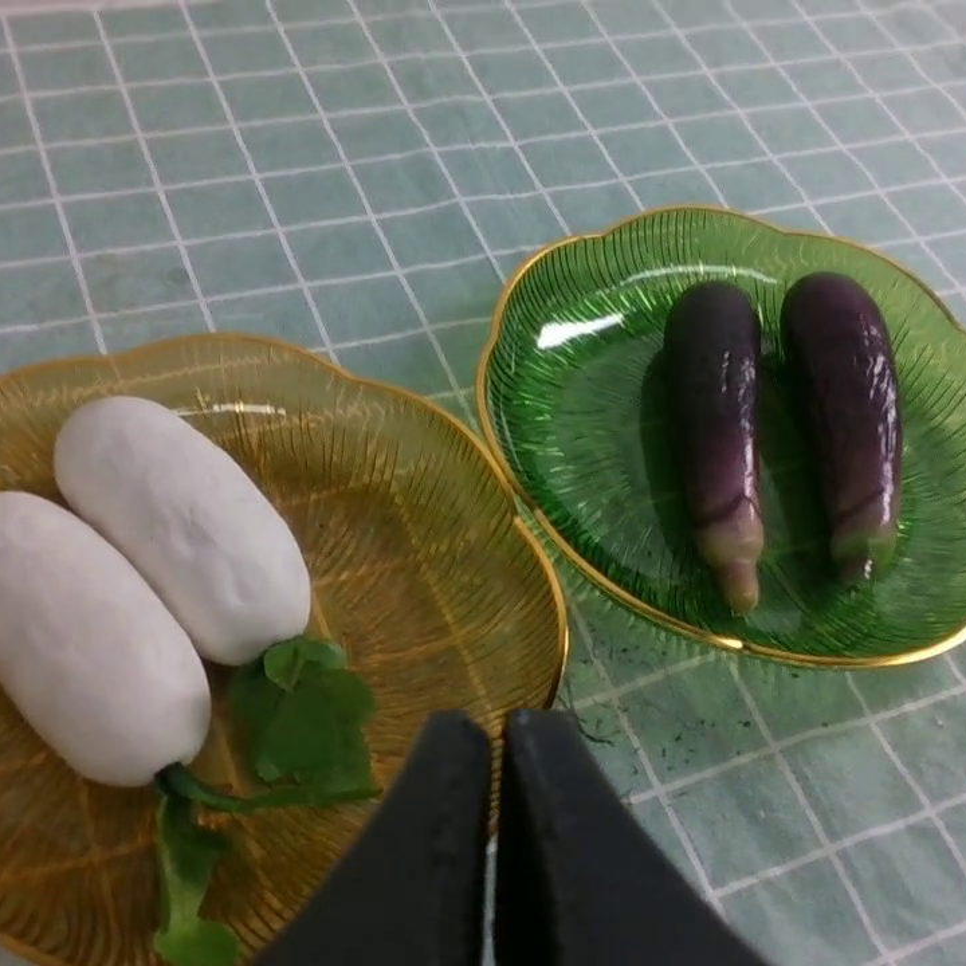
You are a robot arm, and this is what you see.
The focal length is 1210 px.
A gripper closing on the eggplant located at (836, 337) needs an opening of about 1.5 in.
The eggplant located at (836, 337) has a depth from the camera of 21.4 in.
